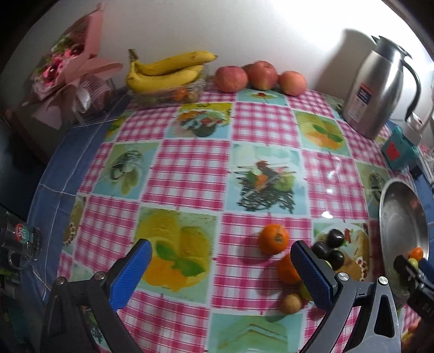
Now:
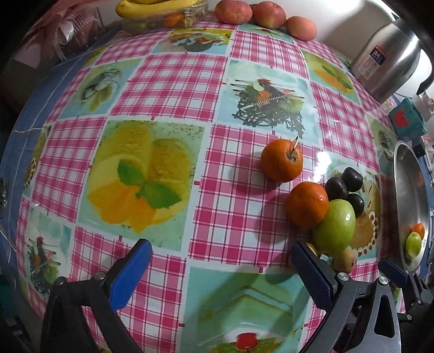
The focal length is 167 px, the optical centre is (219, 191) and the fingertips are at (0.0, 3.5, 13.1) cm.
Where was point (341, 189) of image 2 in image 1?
[322, 251]
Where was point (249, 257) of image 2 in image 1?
[253, 305]
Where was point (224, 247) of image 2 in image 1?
[235, 300]
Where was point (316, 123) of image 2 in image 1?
[305, 195]
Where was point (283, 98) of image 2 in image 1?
[277, 178]
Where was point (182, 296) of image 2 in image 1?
[207, 332]
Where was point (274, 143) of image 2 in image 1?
[266, 230]
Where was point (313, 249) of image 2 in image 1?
[299, 297]
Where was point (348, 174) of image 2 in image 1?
[330, 236]
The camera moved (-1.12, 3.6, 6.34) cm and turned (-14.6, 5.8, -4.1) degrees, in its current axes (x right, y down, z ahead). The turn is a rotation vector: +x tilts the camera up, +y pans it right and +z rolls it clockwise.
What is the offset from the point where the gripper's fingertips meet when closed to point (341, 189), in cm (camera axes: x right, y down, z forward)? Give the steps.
Match in image 1: (322, 251)
Lens distortion: large, but it has little effect on this depth
Without the rotation = (322, 251) rotated by (14.6, -5.8, 4.1) degrees = (292, 210)
Shift in x = 292 − 341 = -49 px
Pixels from centre = 292 − 219 = 73 px
Depth = (focal length × move right − pixels from centre × move ahead) ÷ shift = (167 × (-1.12) − 73 × 6.34) ÷ (-49) = (-187.04 − 462.82) ÷ (-49) = -649.86 ÷ (-49) = 13.3 cm
Right of the camera ≈ 11.9 cm
Down from the camera ≈ -0.2 cm
Offset = (right, down, depth) − fingertips = (11.9, -0.2, 13.3) − (0.0, 3.5, 13.1) = (11.9, -3.7, 0.2) cm
Between the fingers? no
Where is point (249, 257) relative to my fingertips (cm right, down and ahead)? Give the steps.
Match in image 1: (253, 305)
Lens distortion: too large to triangulate
Depth ≈ 12.5 cm
Right of the camera ≈ 2.4 cm
Down from the camera ≈ 5.3 cm
Offset = (right, down, depth) − fingertips = (2.4, 5.3, 12.5) − (0.0, 3.5, 13.1) = (2.4, 1.8, -0.6) cm
Between the fingers? maybe
